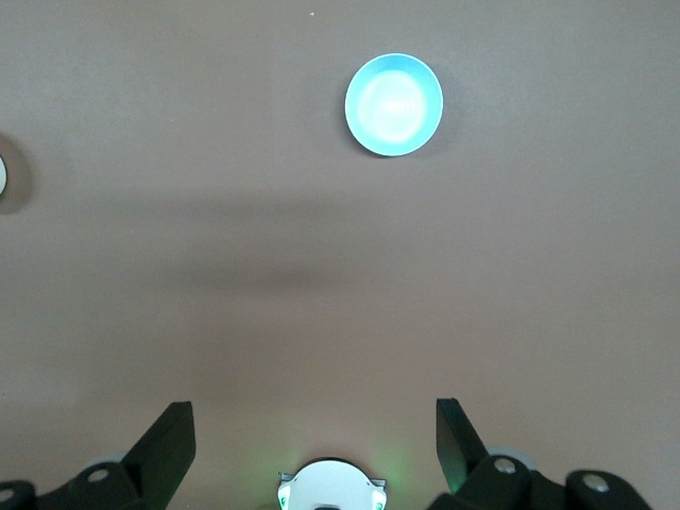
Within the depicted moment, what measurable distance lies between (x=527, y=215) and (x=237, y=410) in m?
0.556

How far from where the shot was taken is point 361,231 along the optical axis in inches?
23.48

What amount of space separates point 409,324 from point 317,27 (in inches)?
17.15

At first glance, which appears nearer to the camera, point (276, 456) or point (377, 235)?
point (377, 235)

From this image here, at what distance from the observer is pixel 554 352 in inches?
24.84

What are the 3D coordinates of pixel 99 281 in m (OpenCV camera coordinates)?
(-0.384, 0.038, 0.644)

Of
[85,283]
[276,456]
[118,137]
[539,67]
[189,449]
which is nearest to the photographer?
[189,449]

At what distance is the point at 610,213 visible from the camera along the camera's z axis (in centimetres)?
56.8

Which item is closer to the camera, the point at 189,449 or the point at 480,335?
the point at 189,449

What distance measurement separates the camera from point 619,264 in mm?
587

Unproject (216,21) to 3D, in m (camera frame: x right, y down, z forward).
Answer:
(-0.164, -0.305, 0.529)

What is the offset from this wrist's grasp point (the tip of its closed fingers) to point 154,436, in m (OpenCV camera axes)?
(-0.046, -0.006, -0.041)

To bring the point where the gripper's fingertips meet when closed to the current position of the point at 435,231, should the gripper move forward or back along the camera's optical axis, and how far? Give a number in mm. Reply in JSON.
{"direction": "forward", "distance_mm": 426}

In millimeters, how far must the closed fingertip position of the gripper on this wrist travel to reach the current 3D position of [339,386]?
529

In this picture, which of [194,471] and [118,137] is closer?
[118,137]

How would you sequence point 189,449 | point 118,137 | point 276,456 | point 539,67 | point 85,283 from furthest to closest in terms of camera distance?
point 276,456
point 85,283
point 118,137
point 539,67
point 189,449

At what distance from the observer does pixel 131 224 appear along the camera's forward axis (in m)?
0.614

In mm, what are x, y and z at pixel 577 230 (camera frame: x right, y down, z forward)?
(332, -38, 577)

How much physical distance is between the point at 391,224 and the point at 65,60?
50.0 cm

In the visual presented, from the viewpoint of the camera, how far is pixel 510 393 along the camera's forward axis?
0.656 metres

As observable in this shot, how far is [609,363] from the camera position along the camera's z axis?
2.070 feet

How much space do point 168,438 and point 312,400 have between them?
58.3 cm

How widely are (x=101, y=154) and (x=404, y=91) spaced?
43.7 cm

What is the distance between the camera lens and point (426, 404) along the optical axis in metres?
0.671

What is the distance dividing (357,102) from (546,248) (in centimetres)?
33.6

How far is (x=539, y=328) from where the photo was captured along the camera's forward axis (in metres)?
0.622

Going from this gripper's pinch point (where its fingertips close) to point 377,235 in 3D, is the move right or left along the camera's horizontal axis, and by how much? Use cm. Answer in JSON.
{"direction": "right", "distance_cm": 6.1}
